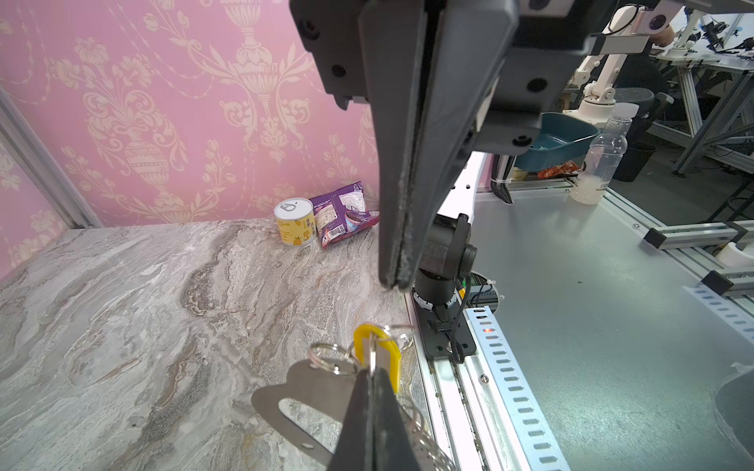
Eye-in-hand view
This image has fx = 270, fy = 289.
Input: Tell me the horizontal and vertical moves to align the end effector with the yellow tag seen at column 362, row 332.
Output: 3 mm to the left and 10 mm up.
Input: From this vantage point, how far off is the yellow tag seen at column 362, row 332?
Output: 102 mm.
